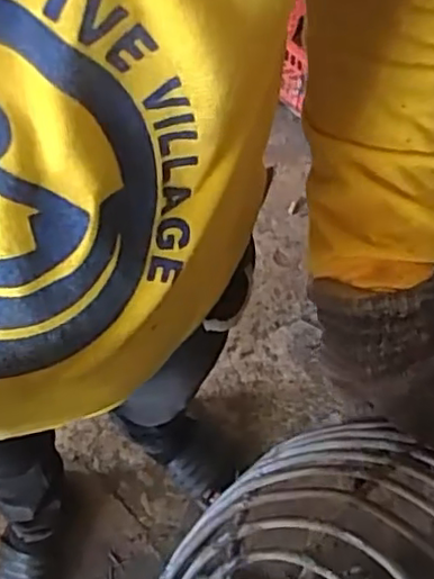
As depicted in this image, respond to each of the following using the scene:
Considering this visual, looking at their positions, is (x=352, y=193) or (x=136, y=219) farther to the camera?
(x=352, y=193)

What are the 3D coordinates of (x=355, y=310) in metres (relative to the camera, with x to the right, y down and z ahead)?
(0.075, 0.012, 0.374)

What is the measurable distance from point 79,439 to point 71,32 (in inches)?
43.23

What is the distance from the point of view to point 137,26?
0.203 metres

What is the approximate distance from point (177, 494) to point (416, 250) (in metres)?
0.924

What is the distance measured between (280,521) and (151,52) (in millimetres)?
213

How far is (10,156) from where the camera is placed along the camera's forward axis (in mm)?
219

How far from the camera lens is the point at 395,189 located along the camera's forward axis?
1.177 ft

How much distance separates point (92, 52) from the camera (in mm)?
201

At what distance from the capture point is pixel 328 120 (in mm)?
375

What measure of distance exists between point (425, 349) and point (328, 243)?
78 mm

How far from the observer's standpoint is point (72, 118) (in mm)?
214

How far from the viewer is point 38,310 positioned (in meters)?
0.259

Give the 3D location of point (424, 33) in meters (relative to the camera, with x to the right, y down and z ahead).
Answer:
(0.097, -0.118, 0.339)

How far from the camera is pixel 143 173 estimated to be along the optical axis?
0.822ft

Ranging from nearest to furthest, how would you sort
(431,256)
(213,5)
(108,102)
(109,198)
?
1. (213,5)
2. (108,102)
3. (109,198)
4. (431,256)

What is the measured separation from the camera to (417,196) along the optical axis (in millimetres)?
367

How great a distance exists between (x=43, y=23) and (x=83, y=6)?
0.012 meters

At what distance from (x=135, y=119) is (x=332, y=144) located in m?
0.171

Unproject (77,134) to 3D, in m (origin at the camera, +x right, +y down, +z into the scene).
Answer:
(-0.042, -0.046, 0.218)

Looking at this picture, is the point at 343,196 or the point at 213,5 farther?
the point at 343,196

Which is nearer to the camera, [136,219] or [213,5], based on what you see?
[213,5]

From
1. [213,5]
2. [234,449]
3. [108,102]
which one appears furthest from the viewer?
[234,449]
